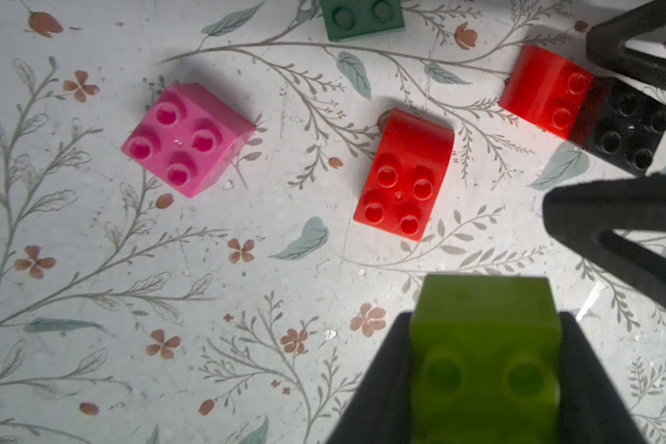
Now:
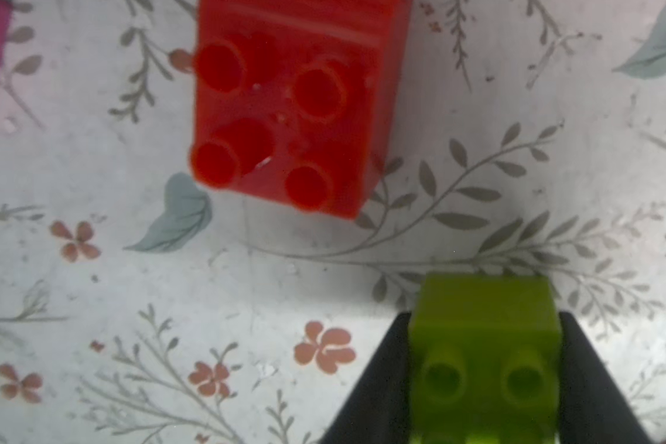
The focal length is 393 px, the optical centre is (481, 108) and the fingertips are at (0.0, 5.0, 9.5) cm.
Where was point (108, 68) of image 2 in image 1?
[295, 162]
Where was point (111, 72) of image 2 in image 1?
[295, 164]
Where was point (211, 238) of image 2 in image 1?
[322, 252]
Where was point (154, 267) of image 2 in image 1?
[282, 268]
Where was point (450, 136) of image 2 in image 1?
[454, 208]
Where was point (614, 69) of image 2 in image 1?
[527, 185]
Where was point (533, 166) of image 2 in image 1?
[490, 225]
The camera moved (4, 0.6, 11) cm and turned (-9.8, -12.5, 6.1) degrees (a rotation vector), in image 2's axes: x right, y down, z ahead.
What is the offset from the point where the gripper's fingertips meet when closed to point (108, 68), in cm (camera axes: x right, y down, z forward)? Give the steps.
Match in image 1: (295, 162)
Lens distortion: small
With the camera's turn undone = (295, 162) rotated by (9.8, 12.5, -6.1) degrees = (396, 106)
Disparity in x = 396 - 108 = 288 px
Pixels from centre = 396 - 481 = -85 px
Depth = (focal length * move right - pixels from centre * move ahead) / disparity = (393 * 4 - (-85) * 11) / 288 = (1572 - (-935)) / 288 = 2507 / 288 = 8.7 cm
Right of the camera = (x - centre x) * depth / focal length = (108 - 481) * 8.7 / 393 = -8.3 cm
Down from the camera = (y - centre y) * depth / focal length = (68 - 108) * 8.7 / 393 = -0.9 cm
From the fingertips = (right, down, depth) - fingertips = (-8.3, -0.9, 8.7) - (0.0, 5.0, 9.5) = (-8.3, -5.9, -0.8) cm
Between the fingers? no
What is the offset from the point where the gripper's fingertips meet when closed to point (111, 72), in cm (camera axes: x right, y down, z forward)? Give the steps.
Match in image 1: (295, 164)
Lens distortion: small
With the camera's turn undone = (295, 164) rotated by (9.8, 12.5, -6.1) degrees = (396, 108)
Disparity in x = 396 - 111 = 285 px
Pixels from centre = 396 - 481 = -85 px
Depth = (focal length * move right - pixels from centre * move ahead) / disparity = (393 * 4 - (-85) * 11) / 285 = (1572 - (-935)) / 285 = 2507 / 285 = 8.8 cm
Right of the camera = (x - centre x) * depth / focal length = (111 - 481) * 8.8 / 393 = -8.3 cm
Down from the camera = (y - centre y) * depth / focal length = (72 - 108) * 8.8 / 393 = -0.8 cm
From the fingertips = (right, down, depth) - fingertips = (-8.3, -0.8, 8.8) - (0.0, 5.0, 9.5) = (-8.3, -5.8, -0.7) cm
Between the fingers? no
